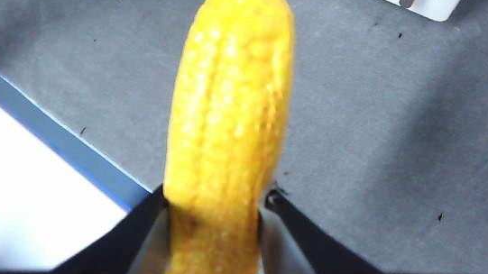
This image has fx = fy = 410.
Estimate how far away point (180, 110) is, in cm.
11.2
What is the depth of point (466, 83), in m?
0.361
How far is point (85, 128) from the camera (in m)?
0.435
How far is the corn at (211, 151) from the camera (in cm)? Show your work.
Physical size: about 3.1 cm
Edge pixels: (168, 145), (276, 161)
Apparent size = sqrt((276 - 168)^2 + (161 - 145)^2) = 109 px
Depth = focal length * physical size / apparent size = 410 * 3.1 / 109 = 11.7 cm
